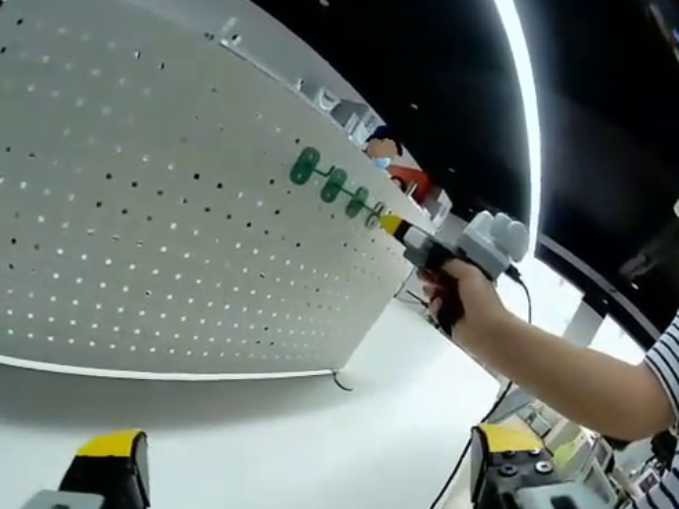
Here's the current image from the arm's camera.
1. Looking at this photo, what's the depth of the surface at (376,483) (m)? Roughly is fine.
0.33 m
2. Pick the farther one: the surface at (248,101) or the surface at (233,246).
the surface at (233,246)
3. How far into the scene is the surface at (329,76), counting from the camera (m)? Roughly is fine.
2.87 m
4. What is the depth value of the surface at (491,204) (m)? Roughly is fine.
4.53 m
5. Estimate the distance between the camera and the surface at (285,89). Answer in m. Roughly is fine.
0.25 m
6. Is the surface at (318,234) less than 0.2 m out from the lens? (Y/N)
N
